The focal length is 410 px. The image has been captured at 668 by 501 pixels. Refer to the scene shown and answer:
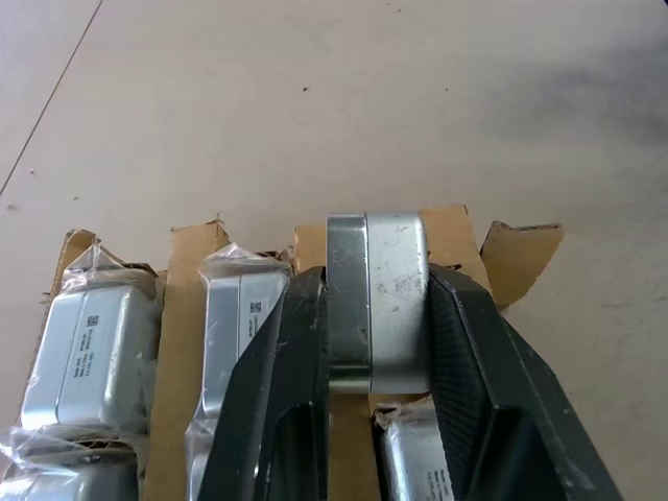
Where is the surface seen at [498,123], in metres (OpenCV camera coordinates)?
(0.088, -0.070, 0.221)

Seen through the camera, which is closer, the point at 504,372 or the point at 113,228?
the point at 504,372

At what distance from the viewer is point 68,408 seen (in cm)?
10.4

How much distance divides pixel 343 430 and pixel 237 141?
0.510ft

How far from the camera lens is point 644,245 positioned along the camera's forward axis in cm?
18.2

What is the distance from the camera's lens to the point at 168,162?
0.20 meters

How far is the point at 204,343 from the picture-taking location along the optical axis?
113mm

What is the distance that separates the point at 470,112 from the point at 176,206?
16.2 cm

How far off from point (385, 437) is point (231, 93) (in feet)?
0.65

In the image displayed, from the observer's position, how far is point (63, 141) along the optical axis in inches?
8.29

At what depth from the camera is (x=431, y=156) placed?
20.9cm

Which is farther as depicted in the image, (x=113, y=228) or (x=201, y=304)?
(x=113, y=228)

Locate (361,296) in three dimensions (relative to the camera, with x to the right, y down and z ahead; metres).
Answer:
(0.006, 0.009, 0.085)

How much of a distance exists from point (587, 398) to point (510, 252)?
0.211 ft

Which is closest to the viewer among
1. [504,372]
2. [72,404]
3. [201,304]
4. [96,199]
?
[504,372]

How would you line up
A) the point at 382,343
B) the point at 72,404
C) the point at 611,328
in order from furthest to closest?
the point at 611,328 → the point at 72,404 → the point at 382,343

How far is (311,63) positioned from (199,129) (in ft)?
0.26

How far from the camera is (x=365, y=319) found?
0.08 meters

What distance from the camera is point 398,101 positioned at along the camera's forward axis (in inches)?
9.02

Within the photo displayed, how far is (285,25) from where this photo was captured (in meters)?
0.26

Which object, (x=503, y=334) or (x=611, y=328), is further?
(x=611, y=328)

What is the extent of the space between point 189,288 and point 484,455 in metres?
0.10

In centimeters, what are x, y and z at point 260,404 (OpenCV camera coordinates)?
(-1.1, 2.2, 5.9)
